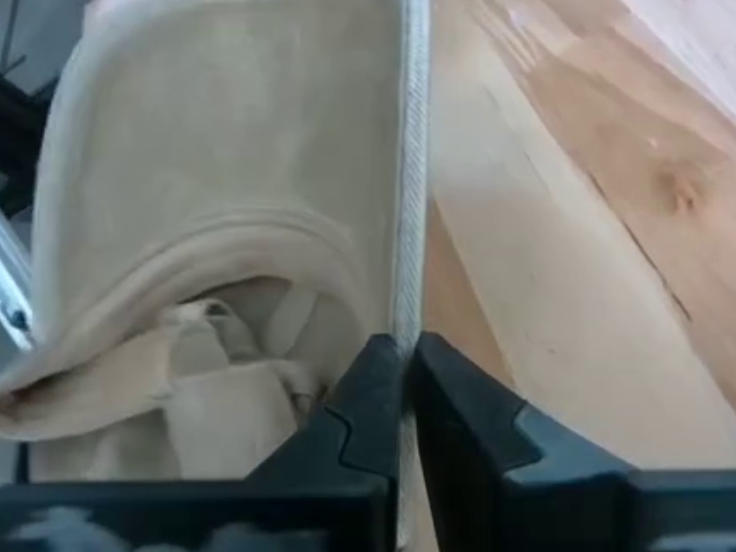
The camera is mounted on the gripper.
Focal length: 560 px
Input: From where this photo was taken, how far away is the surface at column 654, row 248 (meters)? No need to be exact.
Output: about 0.15 m
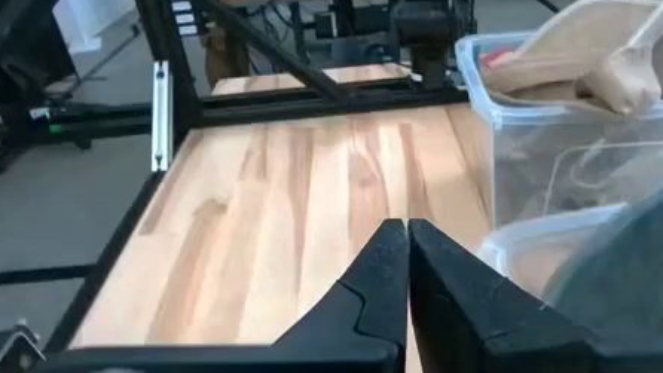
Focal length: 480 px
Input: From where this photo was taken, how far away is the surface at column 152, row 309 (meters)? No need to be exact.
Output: about 0.44 m
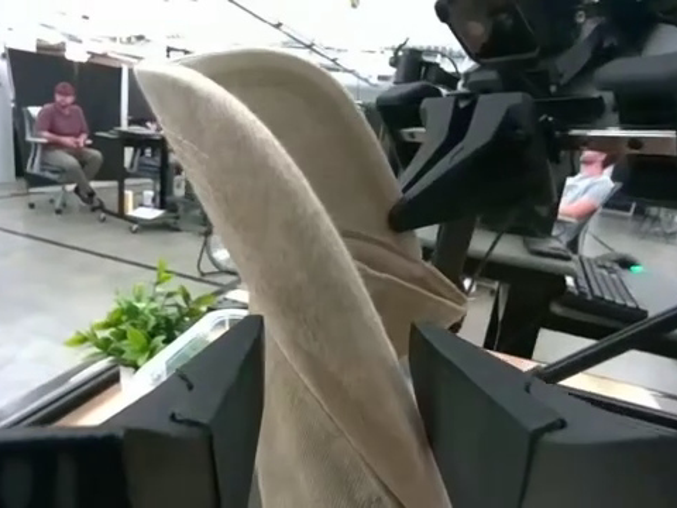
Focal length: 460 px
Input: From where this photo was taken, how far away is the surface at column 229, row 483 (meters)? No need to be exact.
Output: about 0.07 m
